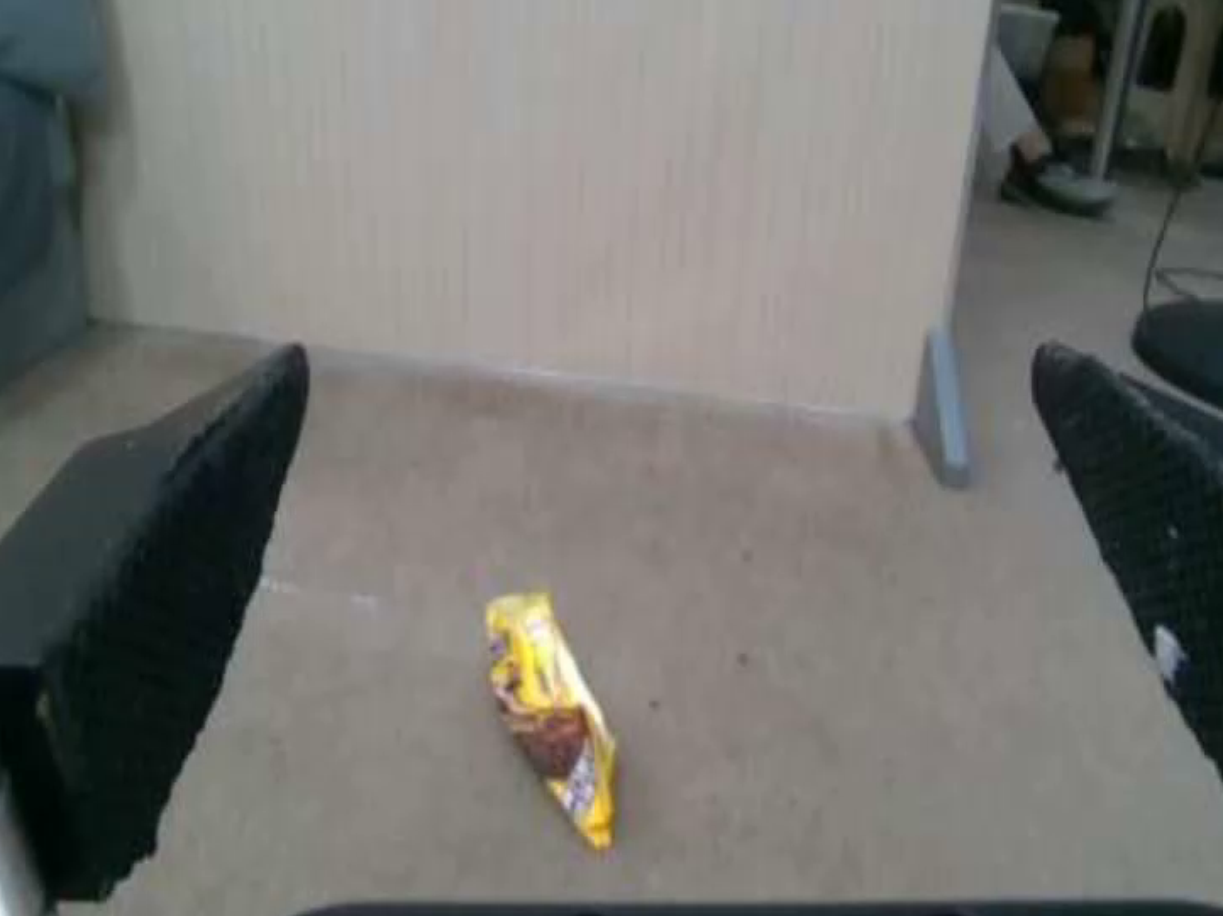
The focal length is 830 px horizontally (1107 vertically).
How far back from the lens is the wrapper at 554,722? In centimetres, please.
~64.3 cm.
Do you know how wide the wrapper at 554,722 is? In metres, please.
~0.069 m.
